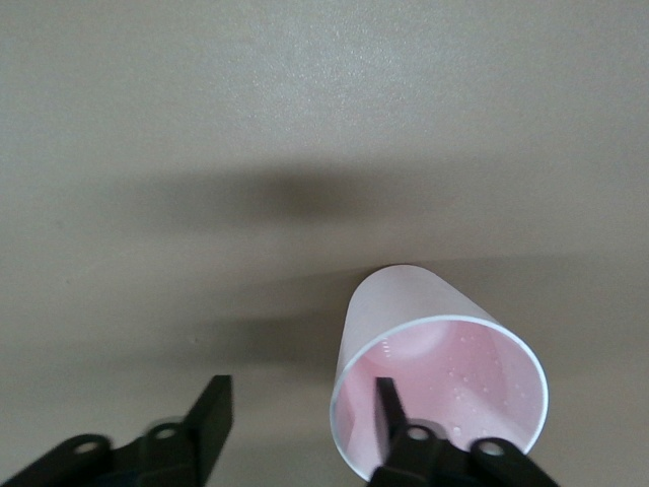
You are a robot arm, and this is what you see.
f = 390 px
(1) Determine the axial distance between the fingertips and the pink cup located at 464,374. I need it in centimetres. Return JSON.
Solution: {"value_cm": 1.7}
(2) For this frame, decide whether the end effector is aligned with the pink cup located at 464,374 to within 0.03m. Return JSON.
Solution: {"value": false}
